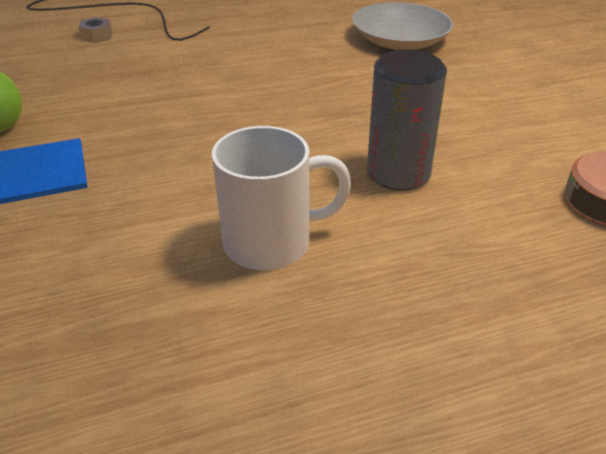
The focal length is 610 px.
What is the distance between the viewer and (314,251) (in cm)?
53.5

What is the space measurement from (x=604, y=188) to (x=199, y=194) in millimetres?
380

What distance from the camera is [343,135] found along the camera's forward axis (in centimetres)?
68.2

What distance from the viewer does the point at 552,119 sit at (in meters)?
0.709

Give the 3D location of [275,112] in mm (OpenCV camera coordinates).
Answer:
(-32, -134, 721)

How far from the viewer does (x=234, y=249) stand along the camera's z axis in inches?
20.25

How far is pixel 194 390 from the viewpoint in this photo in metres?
0.427

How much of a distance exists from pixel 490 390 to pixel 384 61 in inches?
11.77

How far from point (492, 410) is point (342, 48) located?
0.593 metres

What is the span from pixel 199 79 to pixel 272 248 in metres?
0.365

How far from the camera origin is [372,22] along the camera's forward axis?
0.901 metres

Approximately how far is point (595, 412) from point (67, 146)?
55.3 centimetres

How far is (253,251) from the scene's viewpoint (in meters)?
0.505

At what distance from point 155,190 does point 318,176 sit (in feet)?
0.528

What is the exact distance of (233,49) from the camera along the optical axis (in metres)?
0.854

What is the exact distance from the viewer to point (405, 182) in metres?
0.591

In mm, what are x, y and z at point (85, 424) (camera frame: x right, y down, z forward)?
(-142, 130, 409)

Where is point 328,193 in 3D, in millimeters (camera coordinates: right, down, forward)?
(25, -33, 599)
